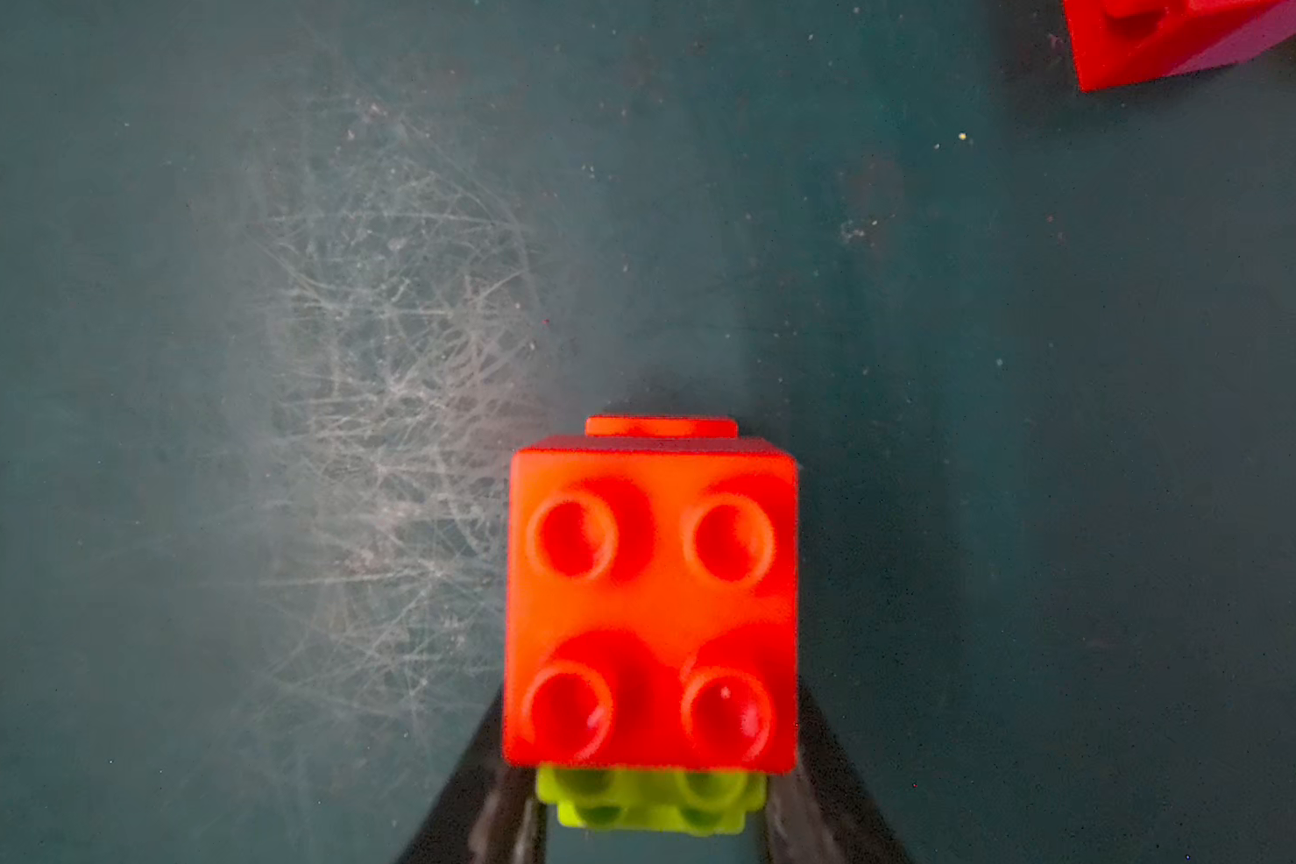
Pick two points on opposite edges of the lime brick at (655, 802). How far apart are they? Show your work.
Physical size ≈ 2.8 cm
Opposite edges: (542, 800), (764, 804)
Apparent size = sqrt((764 - 542)^2 + (804 - 800)^2) = 222 px
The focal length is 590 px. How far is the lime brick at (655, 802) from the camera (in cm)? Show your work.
Distance = focal length * physical size / apparent size = 590 * 2.8 / 222 = 7.4 cm
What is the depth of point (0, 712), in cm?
14.8
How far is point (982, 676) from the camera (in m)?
0.137
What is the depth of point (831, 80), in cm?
14.5
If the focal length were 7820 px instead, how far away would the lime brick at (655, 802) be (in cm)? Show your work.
Distance = focal length * physical size / apparent size = 7820 * 2.8 / 222 = 98.6 cm
